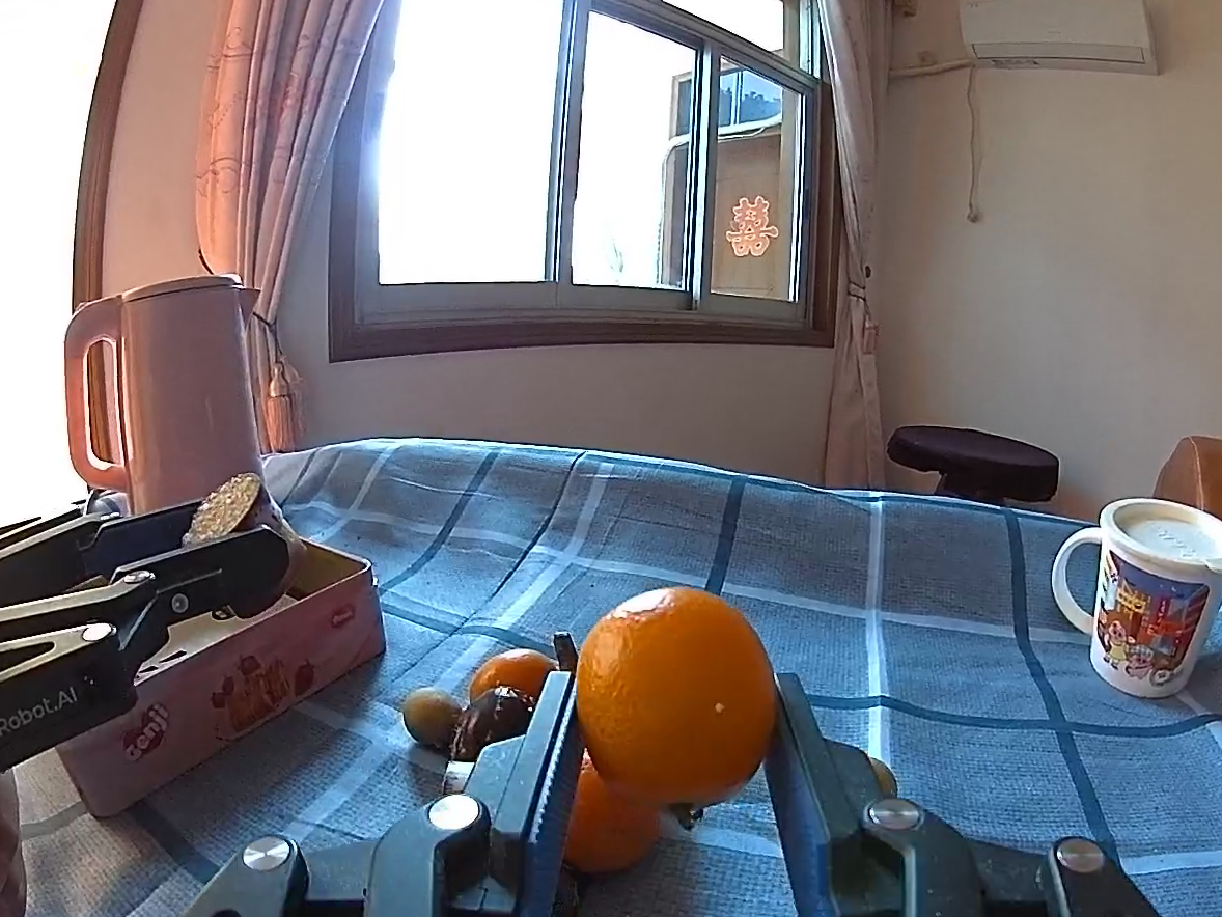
Suppose a caption reads 'the big orange at (673, 670) appears on the right side of the mug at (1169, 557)'. Is the caption correct?
Answer: no
If the big orange at (673, 670) were perfectly sharp in this shot, would any blur on the mug come from it being in front of the focus or behind the focus?
Answer: behind the focus
Someone behind the camera is looking at the mug. Which way should they turn their head to see the big orange at (673, 670), right or left?
Answer: left
